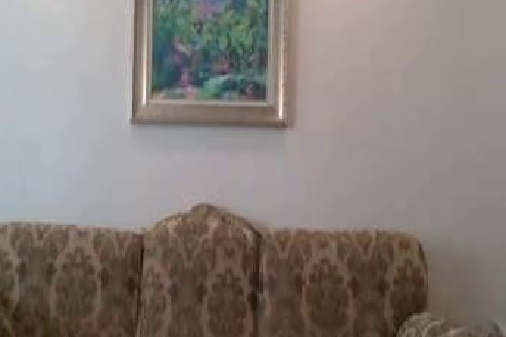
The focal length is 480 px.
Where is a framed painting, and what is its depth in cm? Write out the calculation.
Position in the image: (212, 18)
Edges: (135, 39), (287, 43)
Span in the image = √((287 − 135)² + (43 − 39)²) = 152 px
Real span ≈ 77.2 cm
Depth = focal length × real span ÷ span in the image = 480 × 77.2 ÷ 152 = 243.8 cm
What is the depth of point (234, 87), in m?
2.454
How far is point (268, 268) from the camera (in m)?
2.111
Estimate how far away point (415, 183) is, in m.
2.438
